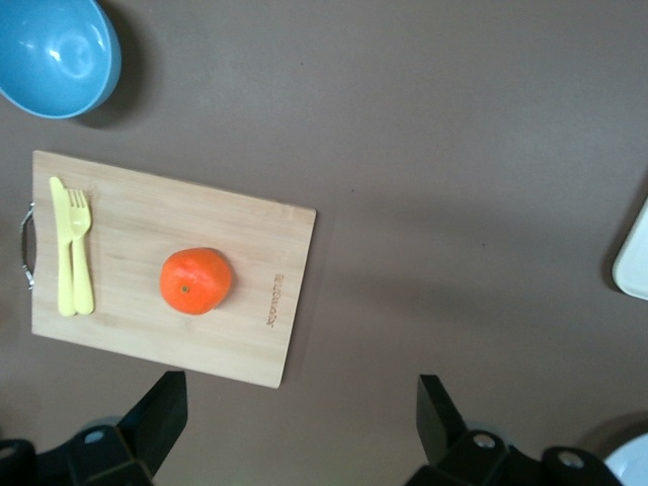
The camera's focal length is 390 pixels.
Between the wooden board at pixel (149, 217) and the small bright orange at pixel (194, 275), which sits closer to the tool tip? The small bright orange
